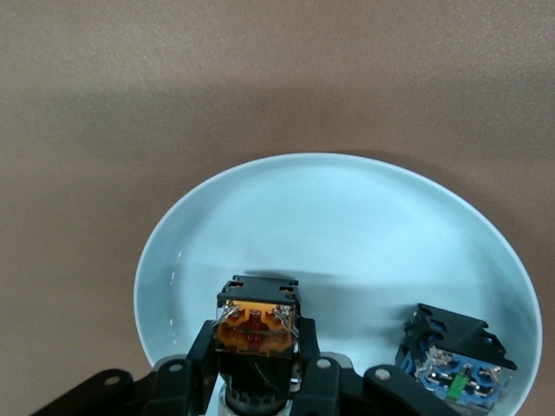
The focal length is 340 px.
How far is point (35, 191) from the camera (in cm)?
18.1
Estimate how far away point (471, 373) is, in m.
0.135
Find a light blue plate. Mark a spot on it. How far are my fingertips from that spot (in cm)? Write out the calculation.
Where the fingertips would meet: pixel (259, 338), depth ≈ 16.4 cm
Light blue plate: pixel (376, 240), depth ≈ 14.9 cm
Forward = object depth - fingertip depth = 14.9 - 16.4 = -1.5 cm
Right of the fingertips ≈ 5.3 cm
Down from the fingertips ≈ -4.9 cm
Distance = sqrt(forward^2 + right^2 + down^2) = sqrt((-1.5)^2 + 5.3^2 + (-4.9)^2) = 7.4 cm
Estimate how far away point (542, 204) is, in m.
0.134
